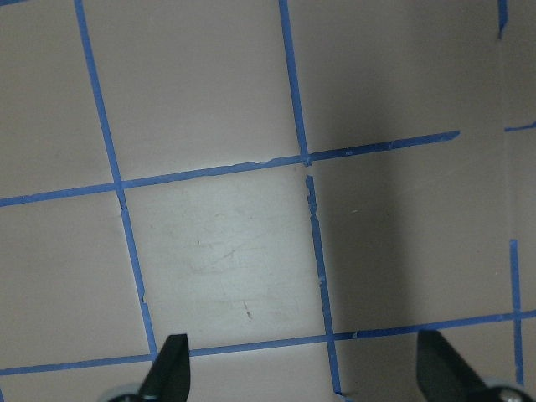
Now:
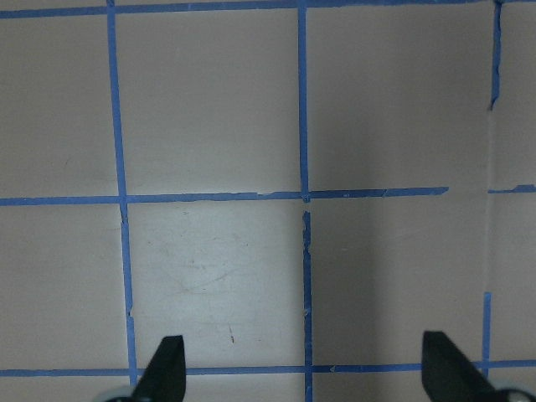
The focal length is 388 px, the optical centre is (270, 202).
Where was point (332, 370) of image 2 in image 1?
[354, 337]
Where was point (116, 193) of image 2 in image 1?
[111, 180]
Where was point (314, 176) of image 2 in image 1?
[312, 137]
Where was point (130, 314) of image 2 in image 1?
[143, 300]
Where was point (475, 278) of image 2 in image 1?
[498, 225]
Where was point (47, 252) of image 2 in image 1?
[53, 248]
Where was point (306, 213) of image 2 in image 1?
[308, 177]
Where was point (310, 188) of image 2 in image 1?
[309, 151]
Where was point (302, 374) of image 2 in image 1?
[324, 343]
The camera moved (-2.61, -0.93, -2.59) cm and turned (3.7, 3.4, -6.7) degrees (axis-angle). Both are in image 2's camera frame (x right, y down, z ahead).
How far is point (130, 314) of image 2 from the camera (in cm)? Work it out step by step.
Match in image 1: (143, 300)
Lens distortion: small
Without the rotation = (143, 300) rotated by (-3.7, -3.4, 6.7) degrees = (102, 312)
Parallax in x = 102 - 130 = -28 px
Pixels from centre = 102 - 270 = -168 px
Depth = (focal length * move right - pixels from centre * move ahead) / parallax = (388 * (-2.61) - (-168) * (-2.59)) / (-28) = (-1012.68 - 435.12) / (-28) = -1447.8 / (-28) = 51.7 cm
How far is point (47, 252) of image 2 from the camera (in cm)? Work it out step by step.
Match in image 1: (53, 248)
Lens distortion: small
Without the rotation = (53, 248) rotated by (-3.7, -3.4, 6.7) degrees = (14, 247)
Parallax in x = 14 - 47 = -33 px
Pixels from centre = 14 - 270 = -256 px
Depth = (focal length * move right - pixels from centre * move ahead) / parallax = (388 * (-2.61) - (-256) * (-2.59)) / (-33) = (-1012.68 - 663.04) / (-33) = -1675.72 / (-33) = 50.8 cm
